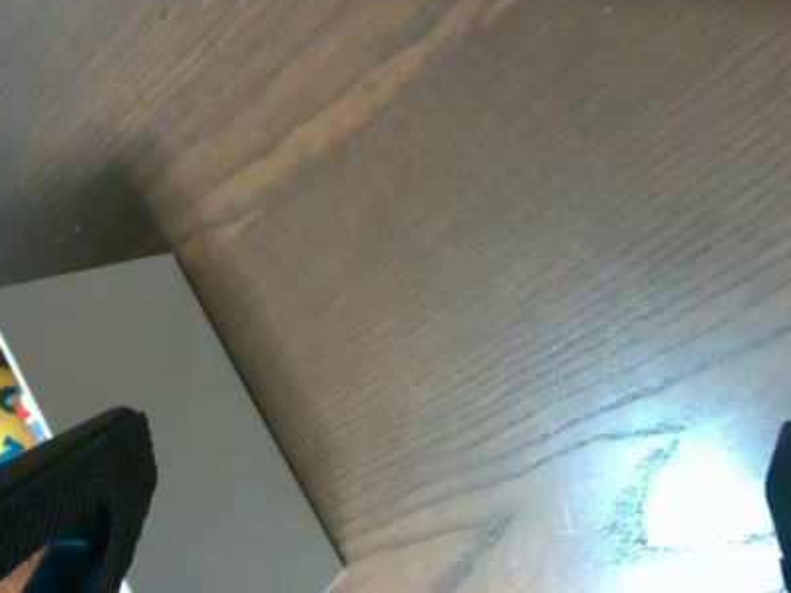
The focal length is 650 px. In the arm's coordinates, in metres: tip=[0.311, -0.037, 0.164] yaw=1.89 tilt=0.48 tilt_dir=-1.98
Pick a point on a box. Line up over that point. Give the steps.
Box: at (102, 337)
Going straight down, the gripper lands at: (613, 273)
Error right in the image ≈ -0.208 m
Error up in the image ≈ -0.033 m
Image right, in the arm's axes = (cos(yaw), sin(yaw)) = (cos(1.89), sin(1.89)) = (-0.314, 0.949)
Image up, in the arm's axes = (-sin(yaw), cos(yaw)) = (-0.949, -0.314)
Move = error right * image right + error up * image up = -0.208 * (-0.314, 0.949) + (-0.033) * (-0.949, -0.314) = (0.097, -0.187) m
New position = tip + move = (0.311, -0.037) + (0.097, -0.187) = (0.408, -0.224) m
Distance to move = sqrt(0.097^2 + (-0.187)^2) = 0.211 m
Lined up before moving (within 0.02 m)? 0.211 >= 0.02, so no
